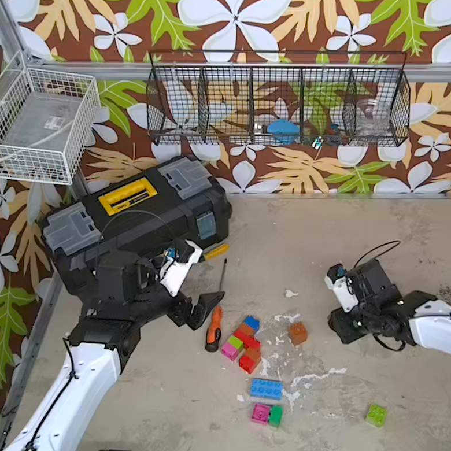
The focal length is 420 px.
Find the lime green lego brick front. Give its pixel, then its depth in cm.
(377, 416), 83.7 cm
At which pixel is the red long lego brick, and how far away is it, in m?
(248, 340), 0.923 m
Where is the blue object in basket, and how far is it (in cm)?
(284, 131), 96.1 cm
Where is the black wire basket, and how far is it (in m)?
(306, 99), 0.987 m
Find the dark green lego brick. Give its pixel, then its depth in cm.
(275, 415), 83.5 cm
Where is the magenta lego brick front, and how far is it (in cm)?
(260, 414), 83.5 cm
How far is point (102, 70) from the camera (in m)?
0.95
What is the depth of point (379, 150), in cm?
115.4
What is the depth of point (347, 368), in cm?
91.5
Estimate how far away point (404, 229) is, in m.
1.16
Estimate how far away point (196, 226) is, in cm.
100.4
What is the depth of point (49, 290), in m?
1.09
